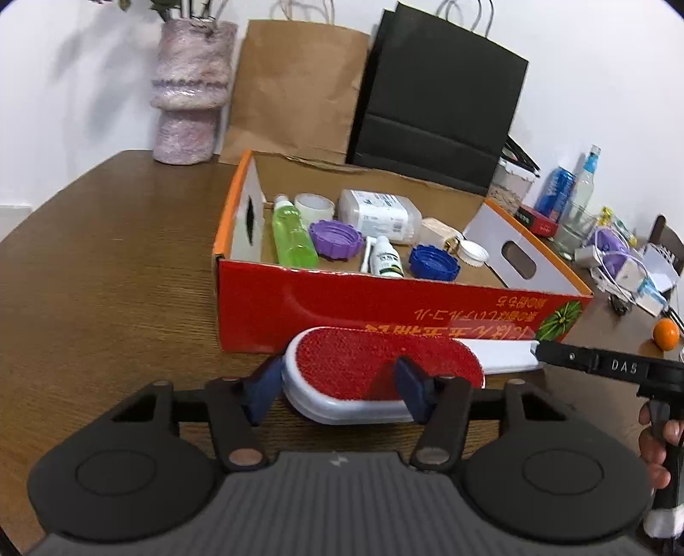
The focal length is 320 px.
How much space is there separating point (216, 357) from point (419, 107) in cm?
45.1

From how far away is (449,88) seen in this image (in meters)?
0.413

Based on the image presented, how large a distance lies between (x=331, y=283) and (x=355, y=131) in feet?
1.266

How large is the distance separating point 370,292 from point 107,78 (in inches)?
26.10

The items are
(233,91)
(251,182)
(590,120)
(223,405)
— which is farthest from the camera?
(590,120)

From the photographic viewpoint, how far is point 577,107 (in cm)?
51.2

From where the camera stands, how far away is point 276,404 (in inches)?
6.71

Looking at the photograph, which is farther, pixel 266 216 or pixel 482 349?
pixel 266 216

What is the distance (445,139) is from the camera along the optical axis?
0.463 metres

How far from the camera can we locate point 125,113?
1.487 feet

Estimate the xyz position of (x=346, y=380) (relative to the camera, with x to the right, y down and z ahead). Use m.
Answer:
(0.003, 0.048, 0.155)

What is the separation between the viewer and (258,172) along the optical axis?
0.340 m

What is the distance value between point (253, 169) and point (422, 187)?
0.695 ft

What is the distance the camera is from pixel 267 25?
382 mm

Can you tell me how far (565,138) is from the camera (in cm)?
56.5

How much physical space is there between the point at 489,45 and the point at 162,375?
23.43 inches

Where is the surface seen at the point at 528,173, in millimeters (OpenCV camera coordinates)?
(358, -212, 504)

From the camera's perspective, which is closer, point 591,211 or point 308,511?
point 308,511

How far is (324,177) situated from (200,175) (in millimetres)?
201

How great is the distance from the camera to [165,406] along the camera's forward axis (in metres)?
0.076

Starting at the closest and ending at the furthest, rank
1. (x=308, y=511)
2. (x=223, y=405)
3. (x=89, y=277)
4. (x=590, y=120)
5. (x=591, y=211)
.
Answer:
(x=308, y=511) < (x=223, y=405) < (x=89, y=277) < (x=590, y=120) < (x=591, y=211)

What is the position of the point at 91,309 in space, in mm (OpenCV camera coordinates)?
(-184, 18, 183)

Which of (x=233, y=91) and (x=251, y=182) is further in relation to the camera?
(x=233, y=91)
